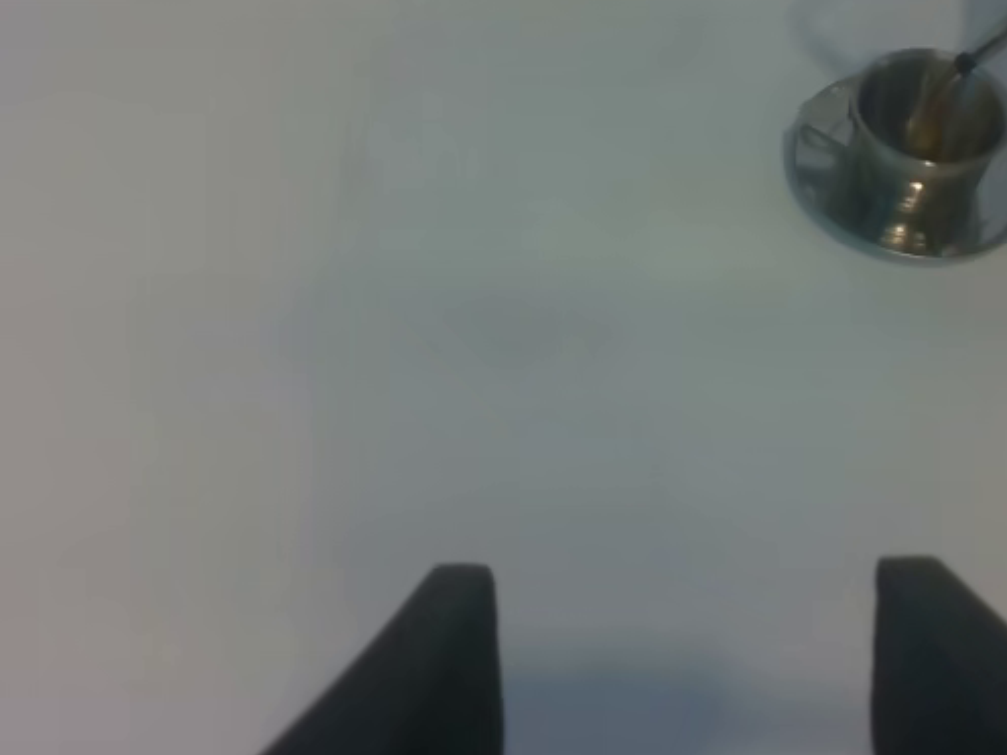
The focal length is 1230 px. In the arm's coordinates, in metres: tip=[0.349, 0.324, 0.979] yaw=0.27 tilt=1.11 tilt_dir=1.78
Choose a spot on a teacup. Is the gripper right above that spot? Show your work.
Teacup: pixel (928, 130)
Spot straight below the gripper: below the picture
Offset right in the picture ≈ 0.100 m
Offset up in the picture ≈ 0.225 m
Picture right, in the arm's axes = (cos(yaw), sin(yaw)) = (cos(0.27), sin(0.27)) = (0.964, 0.267)
Picture up, in the arm's axes = (-sin(yaw), cos(yaw)) = (-0.267, 0.964)
Move = offset right × picture right + offset up × picture up = 0.100 × (0.964, 0.267) + 0.225 × (-0.267, 0.964) = (0.036, 0.244) m
Target = tip + move = (0.349, 0.324) + (0.036, 0.244) = (0.385, 0.568) m
Length of the move = √(0.036² + 0.244²) = 0.247 m
Lined up (within 0.02 m)? 0.247 ≥ 0.02, so no
